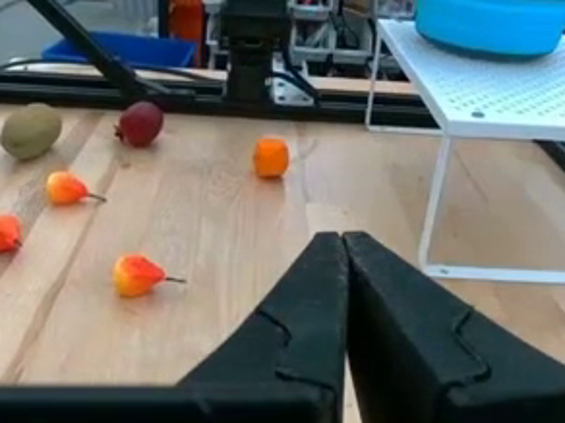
Would a finger opening of 0.12 m be wide enough for the kiwi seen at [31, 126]? Write 1 for yes and 0 for no. 1
With the kiwi as the goal, is the required motion of the fruit seen at [140, 126] to the left or to the right in the image? Left.
